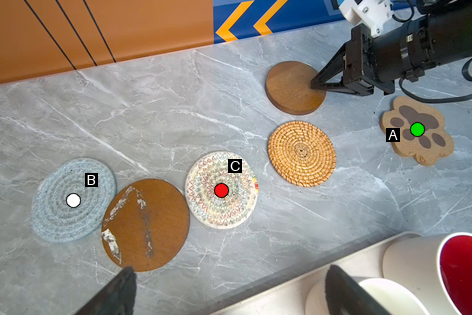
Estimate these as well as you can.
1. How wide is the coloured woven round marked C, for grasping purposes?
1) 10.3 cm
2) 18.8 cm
1
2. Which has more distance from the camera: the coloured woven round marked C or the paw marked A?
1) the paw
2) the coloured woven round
1
